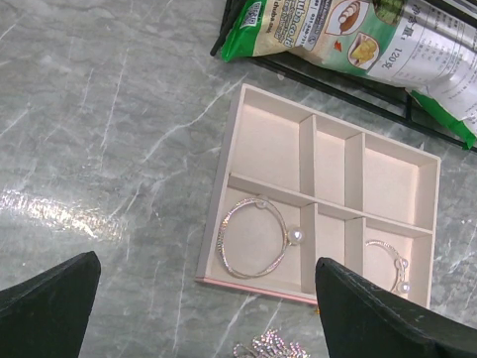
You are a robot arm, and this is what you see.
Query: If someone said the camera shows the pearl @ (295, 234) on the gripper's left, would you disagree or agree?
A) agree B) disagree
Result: B
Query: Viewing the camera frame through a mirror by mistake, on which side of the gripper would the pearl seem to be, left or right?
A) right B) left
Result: B
